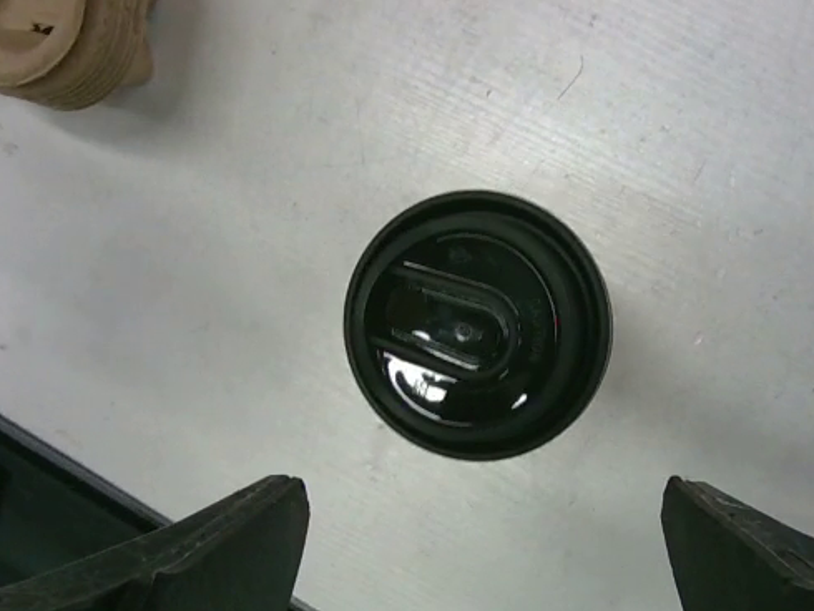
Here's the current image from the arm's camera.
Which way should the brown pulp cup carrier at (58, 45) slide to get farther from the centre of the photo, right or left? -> left
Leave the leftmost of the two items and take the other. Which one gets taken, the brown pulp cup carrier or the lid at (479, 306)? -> the lid
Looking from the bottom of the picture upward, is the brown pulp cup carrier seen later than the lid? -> yes
